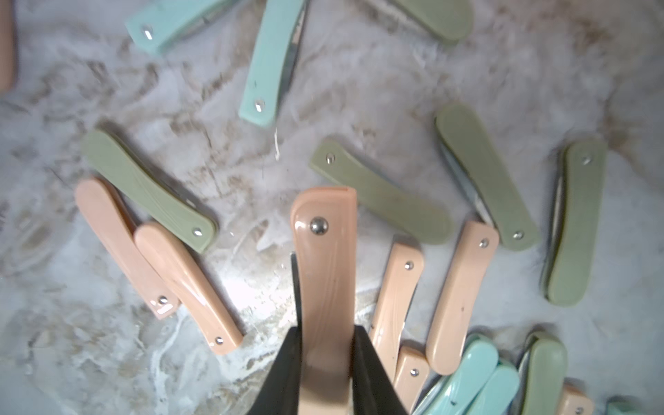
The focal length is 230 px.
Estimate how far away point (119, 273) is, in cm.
16.8
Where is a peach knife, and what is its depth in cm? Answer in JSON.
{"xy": [325, 251], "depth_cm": 8.0}
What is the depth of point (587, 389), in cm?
16.6
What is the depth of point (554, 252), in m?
0.150
